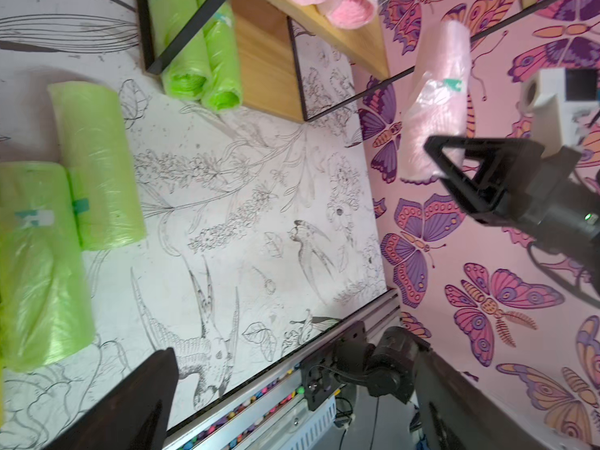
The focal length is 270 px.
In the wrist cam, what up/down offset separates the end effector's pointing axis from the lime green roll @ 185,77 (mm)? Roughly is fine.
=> up 77 mm
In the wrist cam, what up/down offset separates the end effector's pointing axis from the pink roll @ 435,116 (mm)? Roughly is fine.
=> up 48 mm
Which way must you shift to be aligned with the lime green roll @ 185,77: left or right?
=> left
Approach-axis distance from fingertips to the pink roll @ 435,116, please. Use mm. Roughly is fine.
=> 211 mm
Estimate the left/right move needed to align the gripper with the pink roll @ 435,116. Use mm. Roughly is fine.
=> right 133 mm
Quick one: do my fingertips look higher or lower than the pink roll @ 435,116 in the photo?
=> lower
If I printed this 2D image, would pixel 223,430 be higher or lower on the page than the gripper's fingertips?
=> lower
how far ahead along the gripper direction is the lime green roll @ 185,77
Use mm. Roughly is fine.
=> 283 mm
